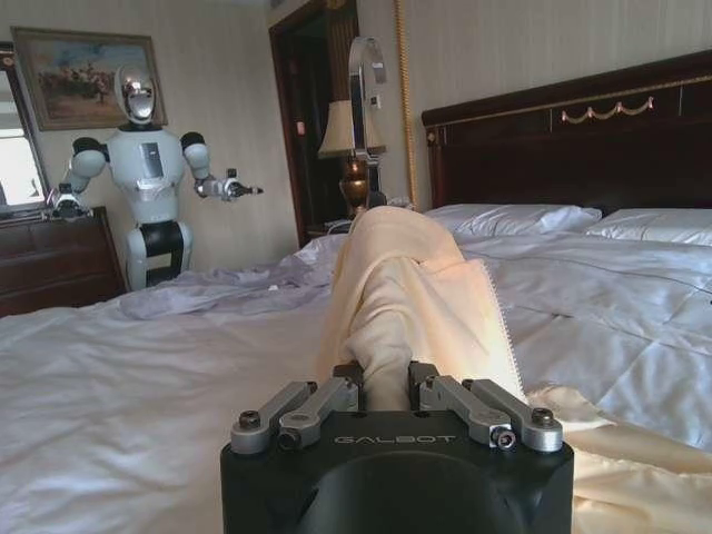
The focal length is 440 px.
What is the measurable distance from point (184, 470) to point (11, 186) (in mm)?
3011

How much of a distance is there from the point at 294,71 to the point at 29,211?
7.296 feet

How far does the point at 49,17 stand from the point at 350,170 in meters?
2.152

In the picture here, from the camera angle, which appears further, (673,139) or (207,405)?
(673,139)

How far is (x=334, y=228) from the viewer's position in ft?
8.425

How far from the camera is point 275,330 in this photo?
1.028 m

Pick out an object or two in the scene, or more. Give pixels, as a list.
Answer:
- shirt (417, 294)

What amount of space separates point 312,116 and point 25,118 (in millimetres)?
2037

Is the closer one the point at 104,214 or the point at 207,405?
the point at 207,405

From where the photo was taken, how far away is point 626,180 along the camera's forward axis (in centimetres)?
173.9

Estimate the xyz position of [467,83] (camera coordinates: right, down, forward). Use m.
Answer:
(0.564, -0.977, 2.251)

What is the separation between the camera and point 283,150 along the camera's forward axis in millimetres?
3856

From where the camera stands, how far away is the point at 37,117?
2.778 metres

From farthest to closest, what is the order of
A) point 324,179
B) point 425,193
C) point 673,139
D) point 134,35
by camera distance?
point 324,179 → point 134,35 → point 425,193 → point 673,139

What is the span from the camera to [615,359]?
0.723 meters

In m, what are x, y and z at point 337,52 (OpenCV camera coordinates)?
(-0.142, -1.503, 2.973)

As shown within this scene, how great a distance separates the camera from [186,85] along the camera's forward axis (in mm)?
3313

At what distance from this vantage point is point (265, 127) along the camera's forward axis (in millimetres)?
3731
